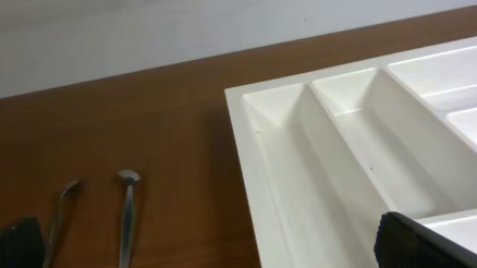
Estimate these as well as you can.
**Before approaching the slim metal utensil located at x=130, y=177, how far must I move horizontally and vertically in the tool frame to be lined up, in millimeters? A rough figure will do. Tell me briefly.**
Move the gripper 91 millimetres left and 166 millimetres down.

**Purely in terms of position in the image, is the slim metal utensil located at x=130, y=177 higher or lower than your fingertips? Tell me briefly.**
The slim metal utensil located at x=130, y=177 is higher in the image.

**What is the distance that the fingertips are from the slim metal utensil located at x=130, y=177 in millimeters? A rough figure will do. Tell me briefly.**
Close to 309 millimetres.

